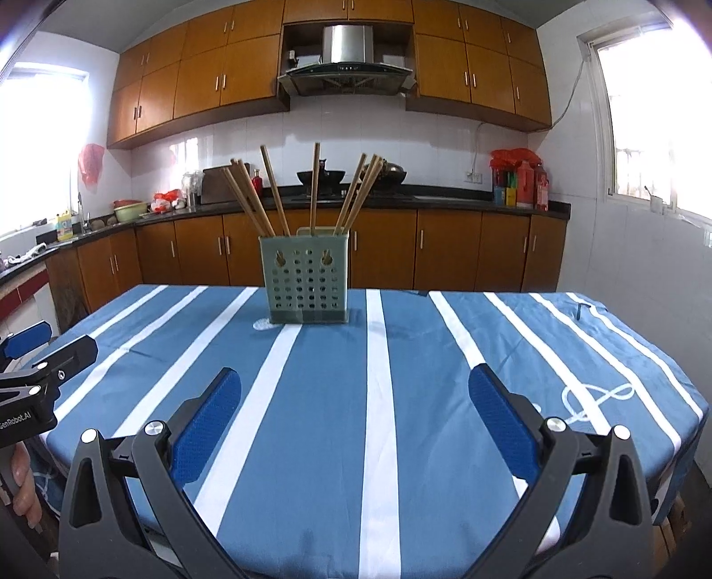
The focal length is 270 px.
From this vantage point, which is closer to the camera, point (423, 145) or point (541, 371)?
point (541, 371)

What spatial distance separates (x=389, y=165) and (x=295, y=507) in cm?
171.2

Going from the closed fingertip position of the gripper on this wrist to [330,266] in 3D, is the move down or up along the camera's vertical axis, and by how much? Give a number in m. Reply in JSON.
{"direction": "up", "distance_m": 0.070}

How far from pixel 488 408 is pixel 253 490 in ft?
0.621

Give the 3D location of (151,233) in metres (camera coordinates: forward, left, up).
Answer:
(1.449, 1.382, 0.375)

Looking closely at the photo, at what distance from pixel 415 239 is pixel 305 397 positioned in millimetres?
1379

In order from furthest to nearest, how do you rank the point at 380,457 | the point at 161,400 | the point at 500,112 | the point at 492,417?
the point at 500,112, the point at 161,400, the point at 380,457, the point at 492,417

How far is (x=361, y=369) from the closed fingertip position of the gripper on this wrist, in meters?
0.207

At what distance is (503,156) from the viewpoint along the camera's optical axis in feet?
5.711

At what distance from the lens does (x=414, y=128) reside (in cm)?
180.3

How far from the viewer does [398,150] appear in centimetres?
186.1

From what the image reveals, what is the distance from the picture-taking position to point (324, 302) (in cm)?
42.3

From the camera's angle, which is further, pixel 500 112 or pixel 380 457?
pixel 500 112

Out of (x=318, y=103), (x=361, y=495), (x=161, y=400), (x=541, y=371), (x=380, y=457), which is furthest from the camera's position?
(x=318, y=103)

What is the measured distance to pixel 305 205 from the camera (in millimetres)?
1454

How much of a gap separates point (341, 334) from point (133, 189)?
2729mm

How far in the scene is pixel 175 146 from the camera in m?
1.750

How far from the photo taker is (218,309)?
47.4cm

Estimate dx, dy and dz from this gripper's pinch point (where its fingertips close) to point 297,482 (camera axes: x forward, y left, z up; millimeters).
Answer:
(48, 48, -118)

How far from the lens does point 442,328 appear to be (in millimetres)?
421

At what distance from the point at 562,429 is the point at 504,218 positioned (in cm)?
174.1

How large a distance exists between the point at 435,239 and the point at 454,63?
4.203 feet

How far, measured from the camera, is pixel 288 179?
6.270 ft

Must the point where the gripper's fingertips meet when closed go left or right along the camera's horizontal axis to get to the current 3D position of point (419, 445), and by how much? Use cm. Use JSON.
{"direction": "right", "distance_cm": 5.6}

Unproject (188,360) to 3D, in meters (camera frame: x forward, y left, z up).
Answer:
(0.318, 0.229, -0.098)

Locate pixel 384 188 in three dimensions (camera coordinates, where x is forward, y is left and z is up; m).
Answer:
(1.688, -0.182, 0.652)

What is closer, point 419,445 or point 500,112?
point 419,445
